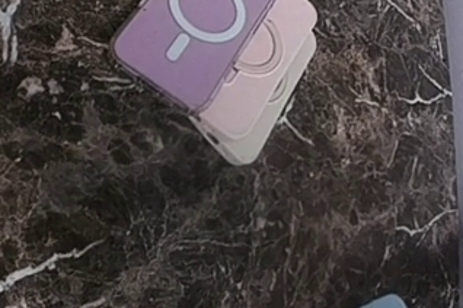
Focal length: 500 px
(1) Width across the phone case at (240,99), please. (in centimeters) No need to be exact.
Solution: 4
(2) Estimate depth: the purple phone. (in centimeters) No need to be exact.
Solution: 31
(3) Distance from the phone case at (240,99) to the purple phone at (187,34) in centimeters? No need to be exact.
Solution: 6
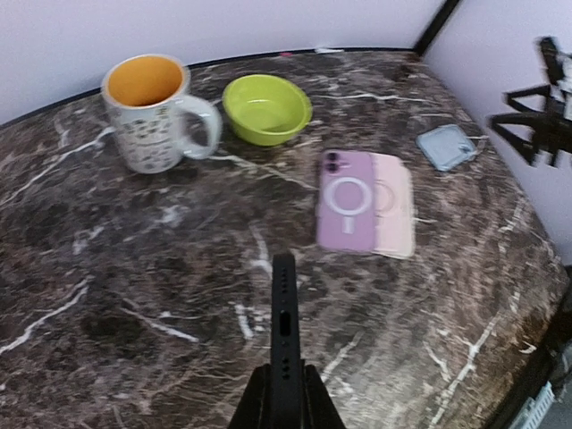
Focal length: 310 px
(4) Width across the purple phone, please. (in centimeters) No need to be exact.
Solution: 7
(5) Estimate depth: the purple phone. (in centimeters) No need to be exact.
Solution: 37
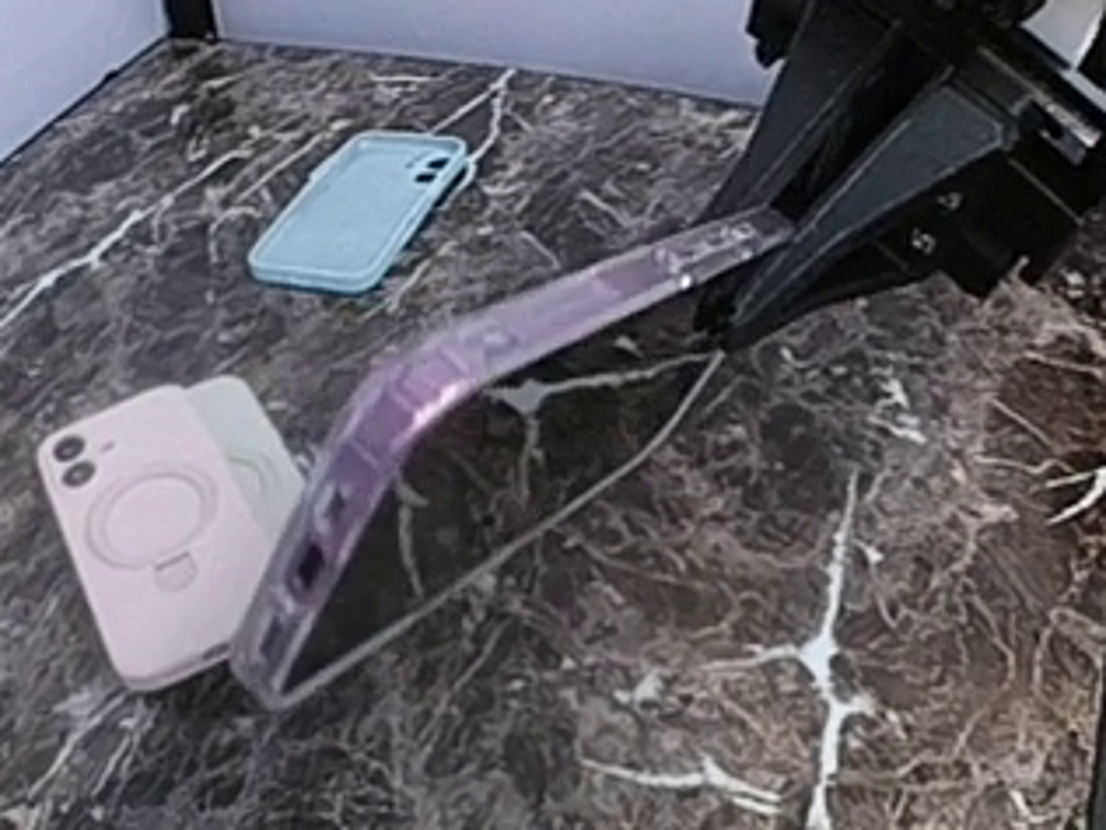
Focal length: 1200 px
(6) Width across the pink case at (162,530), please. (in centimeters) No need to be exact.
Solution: 7
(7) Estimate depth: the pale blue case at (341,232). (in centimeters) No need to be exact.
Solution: 64
